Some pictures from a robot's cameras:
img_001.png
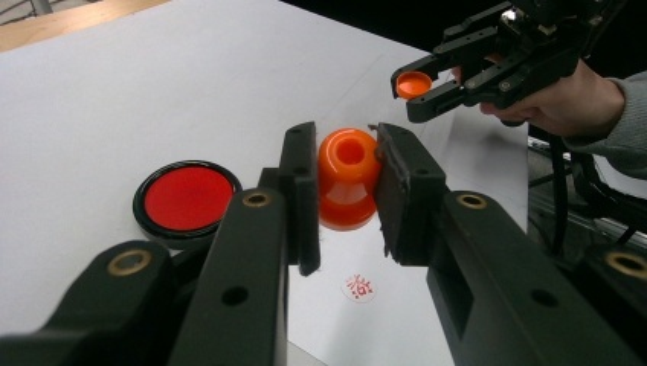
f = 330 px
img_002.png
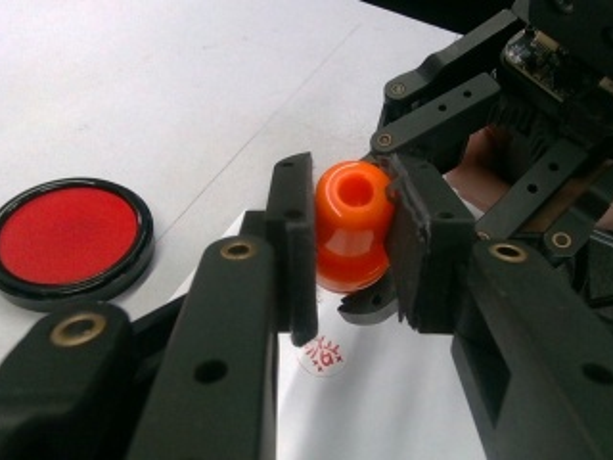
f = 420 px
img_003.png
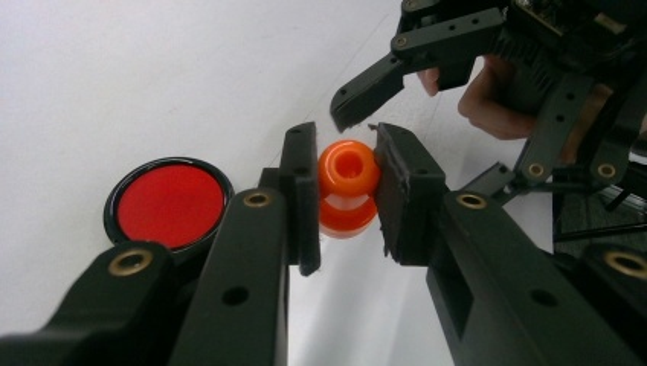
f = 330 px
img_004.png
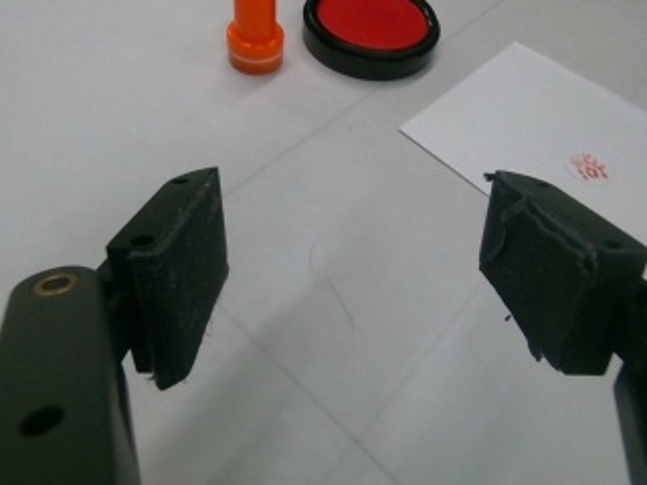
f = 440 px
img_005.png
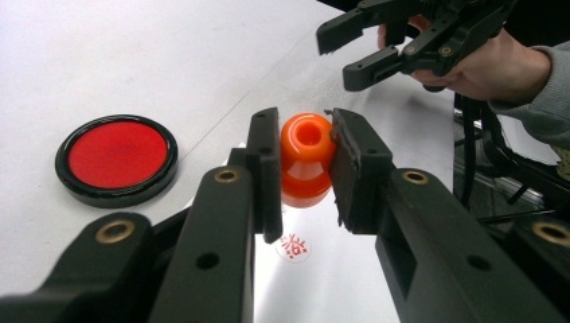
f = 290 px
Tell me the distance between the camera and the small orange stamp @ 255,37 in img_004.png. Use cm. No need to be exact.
19 centimeters

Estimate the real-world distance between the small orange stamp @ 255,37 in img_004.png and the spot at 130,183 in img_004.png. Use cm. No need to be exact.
9 centimeters

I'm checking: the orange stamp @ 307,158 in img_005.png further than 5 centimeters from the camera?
yes

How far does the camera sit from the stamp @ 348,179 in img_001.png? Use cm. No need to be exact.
10 centimeters

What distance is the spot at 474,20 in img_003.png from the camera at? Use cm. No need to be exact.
15 centimeters

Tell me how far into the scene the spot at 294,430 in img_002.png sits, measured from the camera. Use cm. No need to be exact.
16 centimeters

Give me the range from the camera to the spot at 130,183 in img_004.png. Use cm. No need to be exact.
16 centimeters

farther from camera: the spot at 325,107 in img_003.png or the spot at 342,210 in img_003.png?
the spot at 325,107 in img_003.png

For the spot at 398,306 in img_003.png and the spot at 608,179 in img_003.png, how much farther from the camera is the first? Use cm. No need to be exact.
7 centimeters

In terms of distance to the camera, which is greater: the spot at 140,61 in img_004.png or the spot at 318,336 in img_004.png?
the spot at 140,61 in img_004.png

